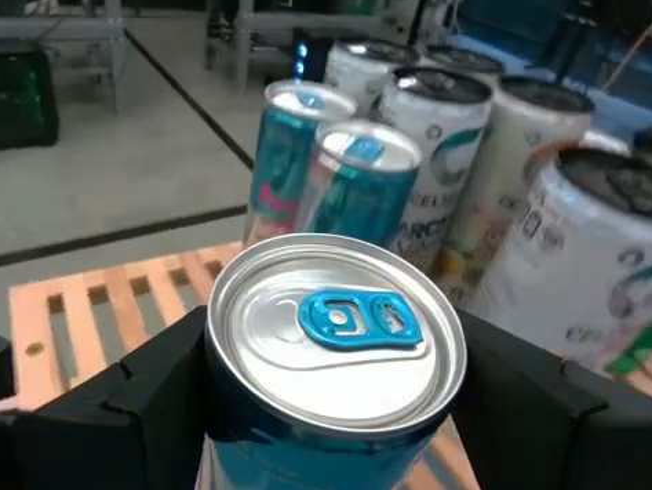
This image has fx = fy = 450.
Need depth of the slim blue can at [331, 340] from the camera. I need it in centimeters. 9.4 cm
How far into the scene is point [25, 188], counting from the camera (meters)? 1.906 m
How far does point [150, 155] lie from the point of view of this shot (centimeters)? 233.1 cm
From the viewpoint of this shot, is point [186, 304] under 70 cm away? yep
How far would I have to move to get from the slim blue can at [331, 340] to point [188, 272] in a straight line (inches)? 9.8 in
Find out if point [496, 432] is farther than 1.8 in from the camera yep
